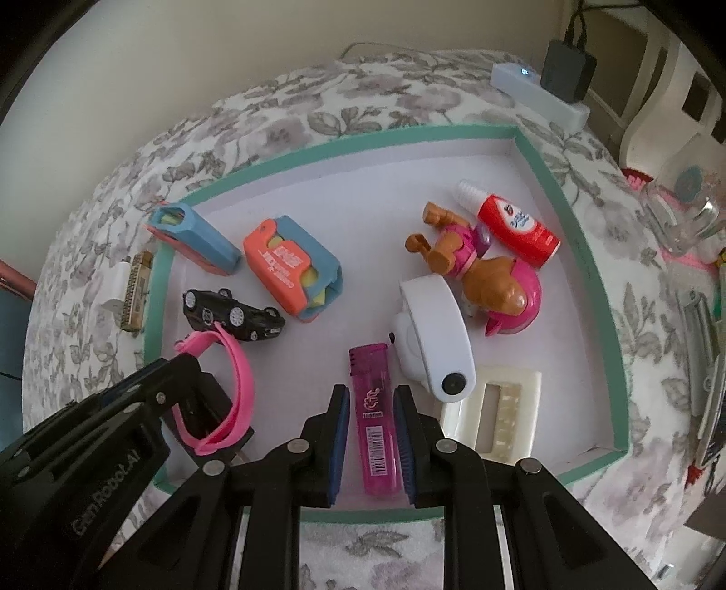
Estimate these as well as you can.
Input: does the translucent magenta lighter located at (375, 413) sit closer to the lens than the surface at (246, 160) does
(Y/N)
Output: Y
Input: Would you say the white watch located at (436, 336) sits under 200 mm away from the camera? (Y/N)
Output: Y
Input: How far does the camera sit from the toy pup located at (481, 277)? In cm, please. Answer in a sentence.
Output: The toy pup located at (481, 277) lies at roughly 12 cm from the camera.
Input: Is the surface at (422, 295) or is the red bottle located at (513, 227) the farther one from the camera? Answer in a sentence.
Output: Ranking the surface at (422, 295) and the red bottle located at (513, 227) by depth, the farther comes out as the red bottle located at (513, 227).
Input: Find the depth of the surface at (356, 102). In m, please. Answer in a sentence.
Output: The surface at (356, 102) is at a depth of 0.23 m.
